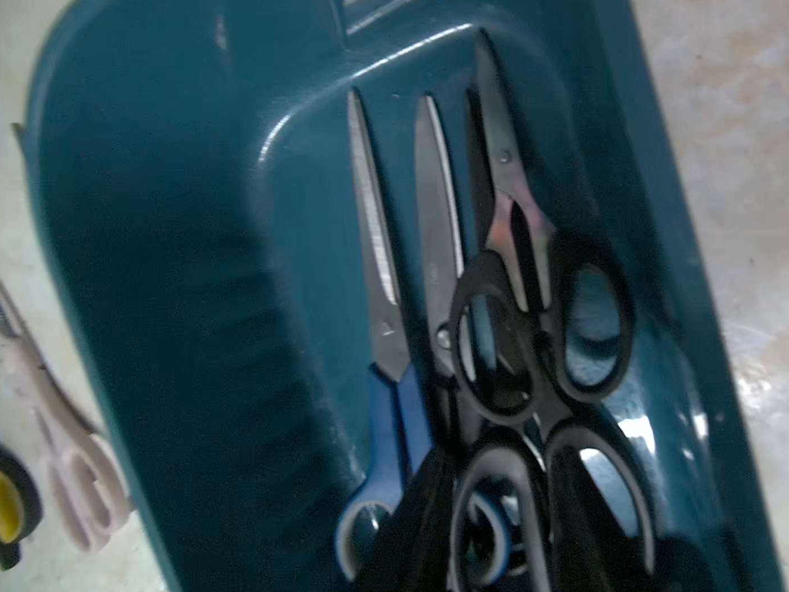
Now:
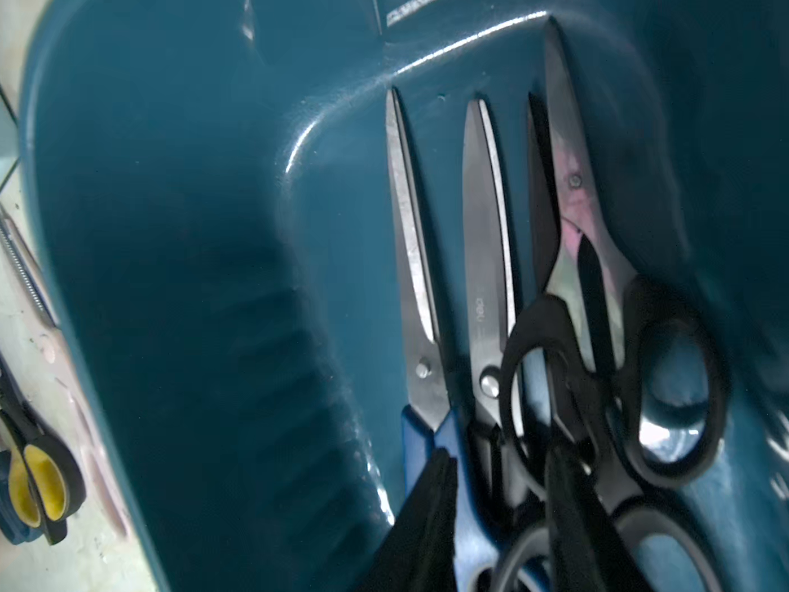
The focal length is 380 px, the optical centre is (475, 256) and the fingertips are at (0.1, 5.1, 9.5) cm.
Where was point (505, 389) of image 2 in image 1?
[455, 334]
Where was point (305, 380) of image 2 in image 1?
[279, 354]
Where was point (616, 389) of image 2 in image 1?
[545, 325]
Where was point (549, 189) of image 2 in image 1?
[485, 166]
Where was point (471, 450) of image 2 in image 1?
[430, 398]
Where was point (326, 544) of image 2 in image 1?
[299, 505]
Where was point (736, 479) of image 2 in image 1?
[644, 395]
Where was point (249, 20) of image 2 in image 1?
[227, 29]
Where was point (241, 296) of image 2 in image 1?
[217, 274]
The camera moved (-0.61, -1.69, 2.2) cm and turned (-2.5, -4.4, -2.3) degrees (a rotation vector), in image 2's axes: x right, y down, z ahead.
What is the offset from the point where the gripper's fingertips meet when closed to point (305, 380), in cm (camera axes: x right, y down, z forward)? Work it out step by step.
In image 1: (279, 354)
Lens distortion: small
Corrected for the turn = (279, 354) rotated by (2.5, 4.4, 2.3) degrees = (313, 326)
Disparity in y = 326 - 380 = -54 px
Pixels from centre = 326 - 256 = 70 px
Depth = (focal length × move down - pixels from centre × move ahead) / disparity = (380 × (-1.69) - 70 × 2.2) / (-54) = (-642.2 - 154) / (-54) = -796.2 / (-54) = 14.7 cm
Right of the camera ≈ -6.6 cm
Down from the camera ≈ 4.5 cm
Offset = (right, down, depth) - fingertips = (-6.6, 4.5, 14.7) - (0.1, 5.1, 9.5) = (-6.7, -0.6, 5.2) cm
Between the fingers? no
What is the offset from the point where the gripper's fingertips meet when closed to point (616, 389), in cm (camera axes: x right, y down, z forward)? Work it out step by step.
In image 1: (545, 325)
Lens distortion: small
Corrected for the turn = (545, 325) rotated by (2.5, 4.4, 2.3) degrees = (572, 312)
Disparity in y = 312 - 389 = -77 px
Pixels from centre = 312 - 256 = 56 px
Depth = (focal length × move down - pixels from centre × move ahead) / disparity = (380 × (-1.69) - 56 × 2.2) / (-77) = (-642.2 - 123.2) / (-77) = -765.4 / (-77) = 9.9 cm
Right of the camera ≈ 3.7 cm
Down from the camera ≈ 3.2 cm
Offset = (right, down, depth) - fingertips = (3.7, 3.2, 9.9) - (0.1, 5.1, 9.5) = (3.6, -1.9, 0.4) cm
Between the fingers? maybe
